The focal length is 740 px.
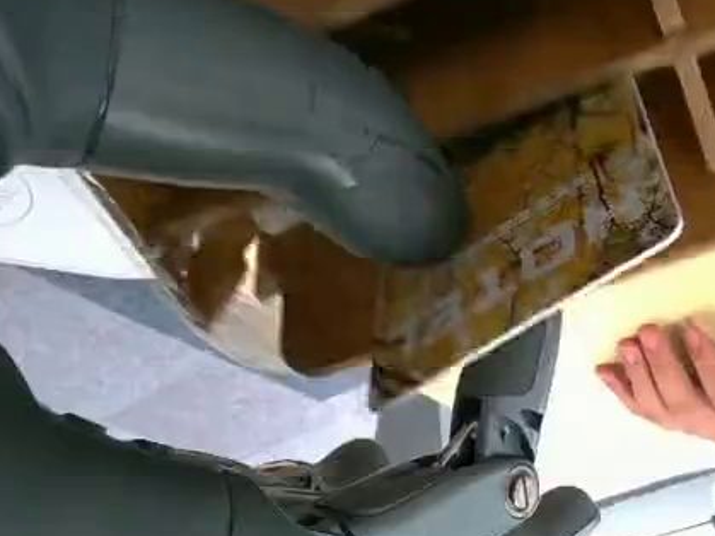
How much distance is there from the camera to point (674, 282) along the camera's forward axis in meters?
0.398

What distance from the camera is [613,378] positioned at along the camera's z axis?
47.1 cm

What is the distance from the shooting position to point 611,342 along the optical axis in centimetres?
45.3

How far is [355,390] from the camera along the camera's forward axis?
2.121m

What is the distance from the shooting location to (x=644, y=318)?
16.96 inches

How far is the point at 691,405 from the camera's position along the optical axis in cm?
43.6

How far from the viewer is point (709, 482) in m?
3.046

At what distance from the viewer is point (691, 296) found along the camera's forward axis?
16.17 inches
